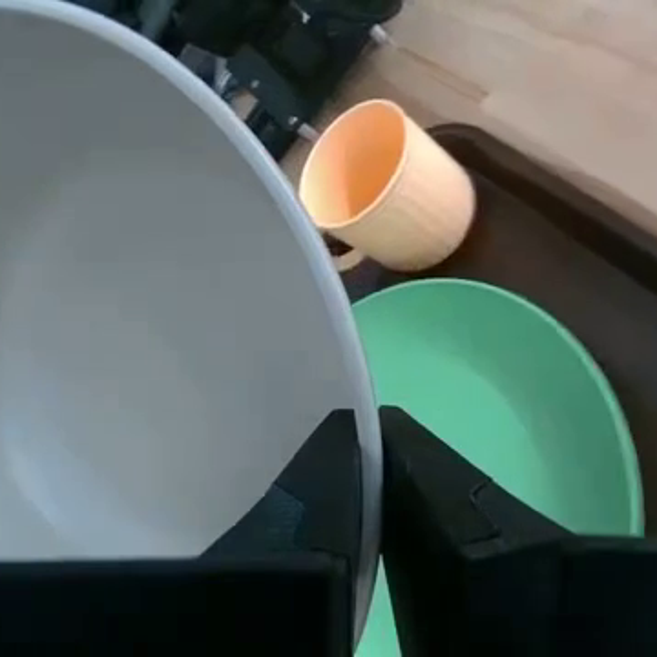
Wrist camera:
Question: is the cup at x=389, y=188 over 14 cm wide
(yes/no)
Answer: No

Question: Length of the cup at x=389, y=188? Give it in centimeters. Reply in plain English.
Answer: The real-world length of the cup at x=389, y=188 comes to approximately 11.5 cm.

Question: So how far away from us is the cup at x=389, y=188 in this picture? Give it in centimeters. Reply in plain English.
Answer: Along the camera's viewing axis, the cup at x=389, y=188 is 33.6 cm out.

